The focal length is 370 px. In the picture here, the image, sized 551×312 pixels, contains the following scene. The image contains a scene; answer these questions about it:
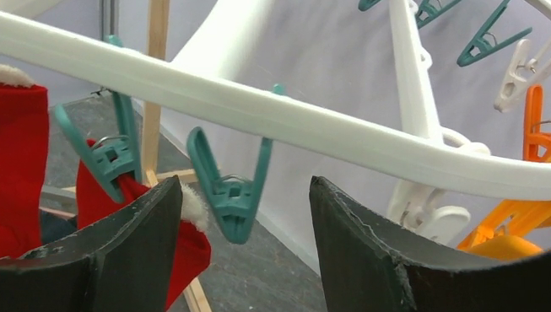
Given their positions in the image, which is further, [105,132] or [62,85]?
[62,85]

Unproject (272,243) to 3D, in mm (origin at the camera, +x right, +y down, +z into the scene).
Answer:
(-5, 144, 608)

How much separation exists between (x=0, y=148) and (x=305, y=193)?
45.0 centimetres

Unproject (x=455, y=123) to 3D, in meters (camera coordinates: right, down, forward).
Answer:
(0.200, -0.037, 0.421)

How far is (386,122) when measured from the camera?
47.1cm

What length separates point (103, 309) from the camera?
0.069 metres

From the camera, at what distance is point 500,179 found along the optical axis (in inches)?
4.64

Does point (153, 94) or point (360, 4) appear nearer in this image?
point (153, 94)

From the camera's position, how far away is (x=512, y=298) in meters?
0.044

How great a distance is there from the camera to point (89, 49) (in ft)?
0.353

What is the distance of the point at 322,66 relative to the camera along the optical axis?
49.8 centimetres

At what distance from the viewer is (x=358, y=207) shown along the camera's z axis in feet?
0.359

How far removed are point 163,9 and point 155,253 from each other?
15.49 inches

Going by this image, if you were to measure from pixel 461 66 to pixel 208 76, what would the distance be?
34.2 centimetres

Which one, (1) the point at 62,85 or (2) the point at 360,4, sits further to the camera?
(1) the point at 62,85

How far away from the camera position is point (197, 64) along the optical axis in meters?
0.116

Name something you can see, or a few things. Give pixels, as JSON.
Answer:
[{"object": "red sock", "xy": [187, 247]}, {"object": "free teal peg", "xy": [232, 189]}]

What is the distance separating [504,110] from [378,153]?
0.230 meters
